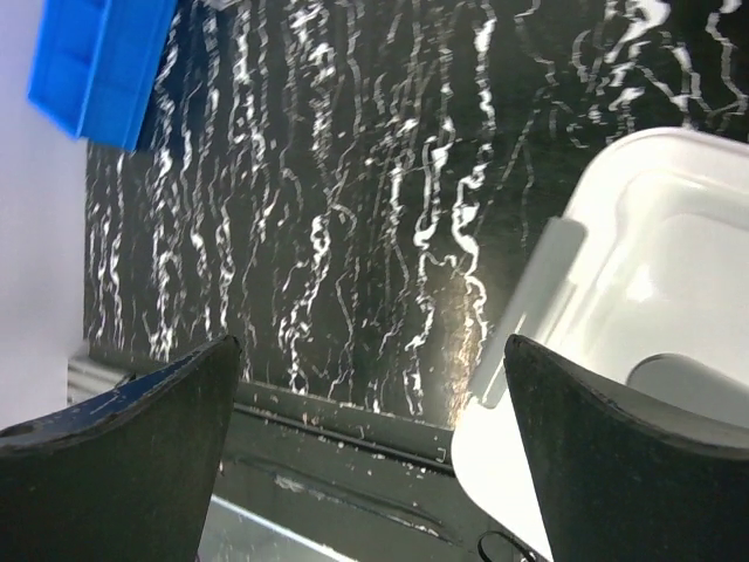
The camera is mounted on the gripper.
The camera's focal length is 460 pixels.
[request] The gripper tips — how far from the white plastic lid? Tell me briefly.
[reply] It's 13.0 centimeters.
